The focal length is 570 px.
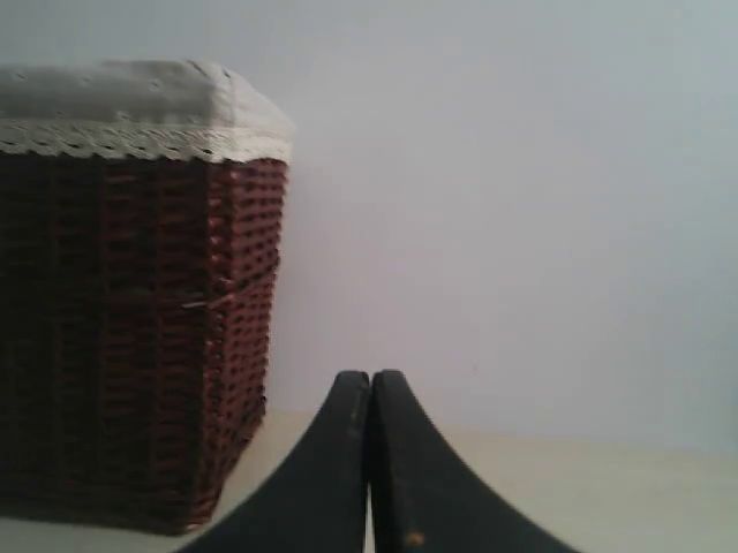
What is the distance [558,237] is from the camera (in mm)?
644

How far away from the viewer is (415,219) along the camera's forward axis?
64.4cm

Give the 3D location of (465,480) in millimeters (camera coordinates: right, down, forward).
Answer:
(13, 31, 77)

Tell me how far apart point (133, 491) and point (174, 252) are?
21.0 centimetres

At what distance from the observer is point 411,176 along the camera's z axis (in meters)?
0.63

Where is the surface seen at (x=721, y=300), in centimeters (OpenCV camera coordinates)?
(40.1, 5.2, 64.9)

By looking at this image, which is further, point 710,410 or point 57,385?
point 710,410

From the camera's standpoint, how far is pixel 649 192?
0.63 m

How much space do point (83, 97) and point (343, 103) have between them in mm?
284

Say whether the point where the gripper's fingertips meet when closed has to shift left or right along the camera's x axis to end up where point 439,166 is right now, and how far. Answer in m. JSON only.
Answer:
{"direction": "right", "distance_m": 0.079}

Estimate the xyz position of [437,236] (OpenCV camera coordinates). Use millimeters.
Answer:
(81, -20, 648)

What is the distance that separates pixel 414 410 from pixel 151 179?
1.193 ft

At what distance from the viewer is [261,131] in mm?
465

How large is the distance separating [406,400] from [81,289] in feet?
1.32

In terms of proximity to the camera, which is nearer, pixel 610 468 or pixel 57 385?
pixel 57 385

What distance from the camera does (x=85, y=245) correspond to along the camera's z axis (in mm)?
427

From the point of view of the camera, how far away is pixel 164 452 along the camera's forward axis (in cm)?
46.8

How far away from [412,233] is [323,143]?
0.14 meters

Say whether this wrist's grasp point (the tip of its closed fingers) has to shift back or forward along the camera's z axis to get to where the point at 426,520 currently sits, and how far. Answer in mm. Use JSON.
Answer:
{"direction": "back", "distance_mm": 53}

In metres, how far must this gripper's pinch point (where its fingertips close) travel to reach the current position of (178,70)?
0.34

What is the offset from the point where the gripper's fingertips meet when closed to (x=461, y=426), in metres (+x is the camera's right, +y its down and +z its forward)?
(0.114, 0.178, 0.576)

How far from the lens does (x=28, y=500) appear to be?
0.48 m

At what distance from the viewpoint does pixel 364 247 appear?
0.65 metres

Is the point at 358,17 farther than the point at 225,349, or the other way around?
the point at 358,17

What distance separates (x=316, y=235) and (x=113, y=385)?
272mm
